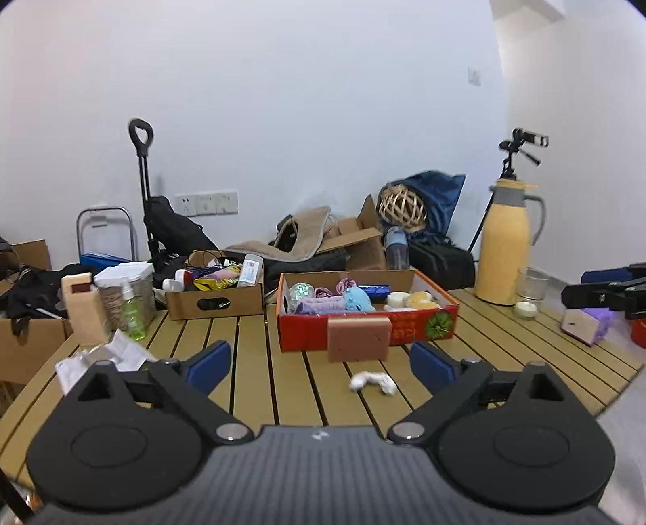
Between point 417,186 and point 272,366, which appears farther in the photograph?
point 417,186

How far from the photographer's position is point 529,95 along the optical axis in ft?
4.366

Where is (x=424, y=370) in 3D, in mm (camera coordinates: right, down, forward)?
(44, 43, 120)

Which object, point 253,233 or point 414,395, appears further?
point 253,233

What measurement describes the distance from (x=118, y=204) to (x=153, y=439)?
1.271 meters

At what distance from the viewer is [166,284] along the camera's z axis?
0.513m

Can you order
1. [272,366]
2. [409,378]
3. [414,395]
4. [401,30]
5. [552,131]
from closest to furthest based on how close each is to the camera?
[414,395] → [409,378] → [272,366] → [401,30] → [552,131]

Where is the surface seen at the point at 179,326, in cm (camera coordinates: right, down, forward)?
(-29.2, 11.6, 56.7)

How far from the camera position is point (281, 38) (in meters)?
0.961

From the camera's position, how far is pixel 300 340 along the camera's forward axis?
0.487m

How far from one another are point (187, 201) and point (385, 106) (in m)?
0.906

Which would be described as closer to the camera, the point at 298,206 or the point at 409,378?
the point at 409,378

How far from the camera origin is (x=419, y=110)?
1.165 metres

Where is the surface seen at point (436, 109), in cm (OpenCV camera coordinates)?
(52.6, -73.7, 117.9)

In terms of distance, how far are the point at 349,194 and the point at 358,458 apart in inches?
47.74

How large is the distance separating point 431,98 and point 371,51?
1.147 ft

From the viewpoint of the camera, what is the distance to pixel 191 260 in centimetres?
77.1

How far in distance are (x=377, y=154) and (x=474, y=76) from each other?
0.741m

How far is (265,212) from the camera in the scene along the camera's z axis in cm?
115.9

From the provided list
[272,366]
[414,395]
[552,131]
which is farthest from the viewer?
[552,131]

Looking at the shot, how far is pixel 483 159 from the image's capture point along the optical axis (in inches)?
50.94

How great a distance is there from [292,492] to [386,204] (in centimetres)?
116.3

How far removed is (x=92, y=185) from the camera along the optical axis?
948 millimetres
